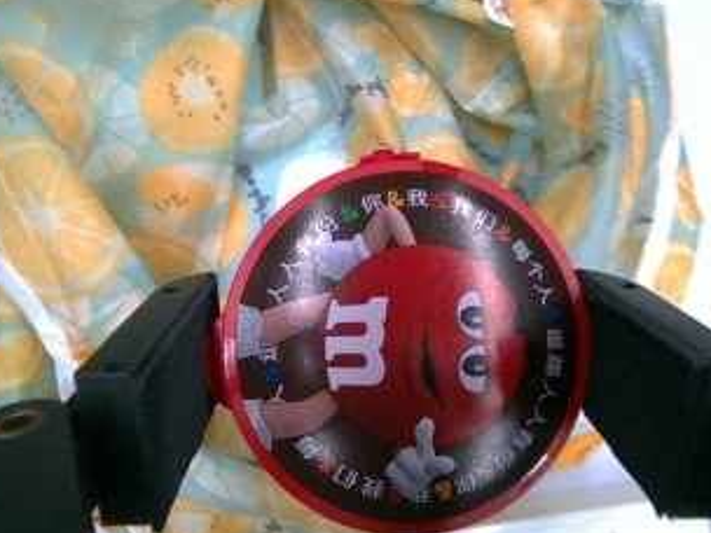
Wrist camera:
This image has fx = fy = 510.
Input: depth from camera for the point at x=5, y=382
No need to be exact.
Output: 6 in
Input: Let me know the depth of the round red tin @ x=398, y=347. No need to be exact.
Output: 3 in
Input: From the camera's point of view, is the point at x=564, y=33 or the point at x=667, y=459 farther away?
Output: The point at x=564, y=33
Input: For the point at x=447, y=494 and the point at x=335, y=101, which is farther from the camera?
Output: The point at x=335, y=101
Input: I wonder if the point at x=202, y=251 is further away from the camera than the point at x=202, y=328. (Y/N)
Output: Y
